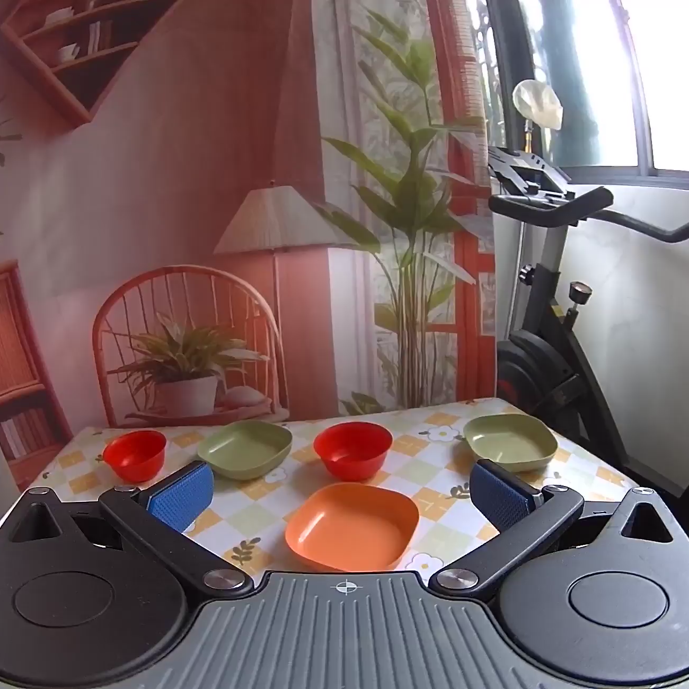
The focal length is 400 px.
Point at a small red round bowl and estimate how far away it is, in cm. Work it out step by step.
Position in the image: (352, 450)
Endpoints: (315, 451), (387, 451)
Apparent size = 387 - 315 = 72 px
Real size ≈ 11.1 cm
Depth = focal length * real size / apparent size = 400 * 11.1 / 72 = 61.7 cm
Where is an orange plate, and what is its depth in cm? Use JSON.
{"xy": [349, 527], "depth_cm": 47.7}
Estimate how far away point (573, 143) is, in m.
1.10
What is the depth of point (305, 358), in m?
0.86
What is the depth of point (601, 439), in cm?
72.7
